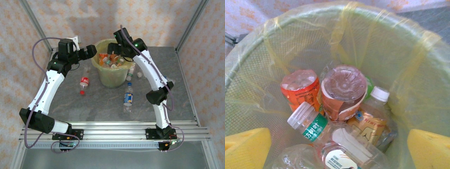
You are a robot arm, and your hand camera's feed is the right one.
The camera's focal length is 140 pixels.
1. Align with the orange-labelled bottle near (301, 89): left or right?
Left
